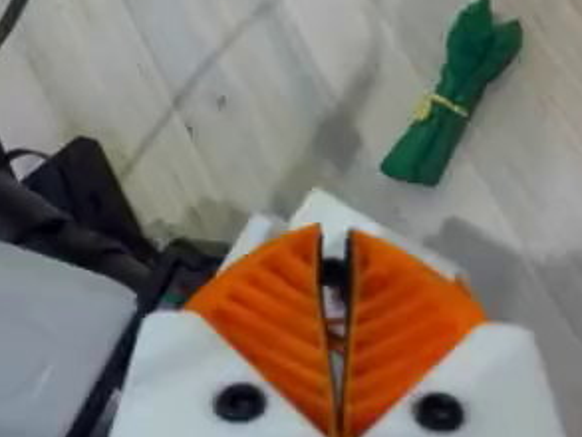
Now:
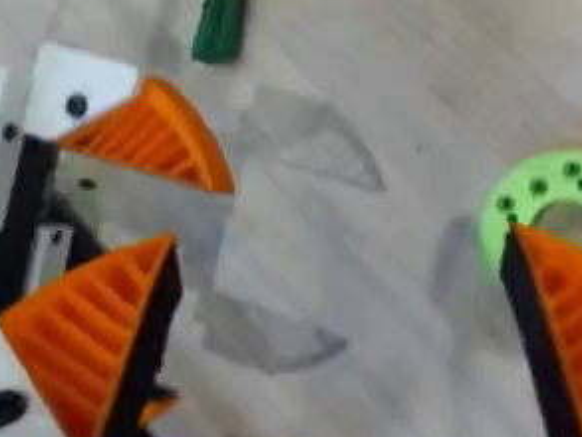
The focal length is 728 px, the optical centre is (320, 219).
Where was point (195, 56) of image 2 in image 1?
[384, 168]
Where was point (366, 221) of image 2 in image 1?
hidden
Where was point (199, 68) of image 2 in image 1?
[382, 180]
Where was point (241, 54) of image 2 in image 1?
[440, 180]
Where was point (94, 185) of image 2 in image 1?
hidden
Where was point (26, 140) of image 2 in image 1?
hidden
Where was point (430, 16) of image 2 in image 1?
out of view
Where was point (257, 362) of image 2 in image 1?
out of view
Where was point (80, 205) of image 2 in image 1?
hidden
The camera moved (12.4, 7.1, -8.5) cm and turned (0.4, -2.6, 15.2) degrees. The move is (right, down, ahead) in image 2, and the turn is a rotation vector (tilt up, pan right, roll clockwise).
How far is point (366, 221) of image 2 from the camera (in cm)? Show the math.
In image 1: hidden, so can't triangulate
Depth ≈ 43.9 cm
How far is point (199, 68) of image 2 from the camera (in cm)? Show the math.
In image 1: (382, 180)
Lens distortion: small
Without the rotation = (382, 180) rotated by (-0.4, 2.6, -15.2) degrees = (403, 166)
Disparity in x = 403 - 199 = 204 px
Pixels from centre = 403 - 320 = 83 px
Depth = (focal length × move right - pixels from centre × move ahead) / disparity = (728 × 12.4 - 83 × (-8.5)) / 204 = (9027.2 - (-705.5)) / 204 = 9732.7 / 204 = 47.7 cm
